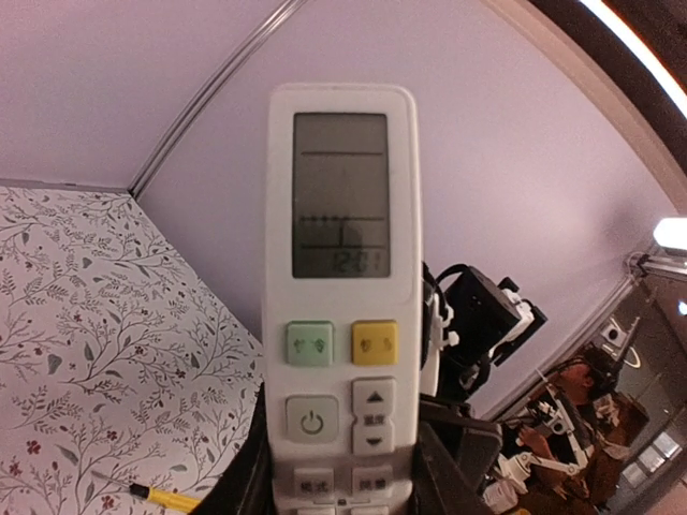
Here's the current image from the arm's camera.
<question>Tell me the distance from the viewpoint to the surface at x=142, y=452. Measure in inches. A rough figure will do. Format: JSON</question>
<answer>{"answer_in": 14}</answer>
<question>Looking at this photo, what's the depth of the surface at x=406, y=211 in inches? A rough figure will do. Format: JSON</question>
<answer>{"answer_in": 3}</answer>
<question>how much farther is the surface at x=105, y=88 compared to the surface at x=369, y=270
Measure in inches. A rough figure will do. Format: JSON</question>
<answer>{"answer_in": 19}</answer>
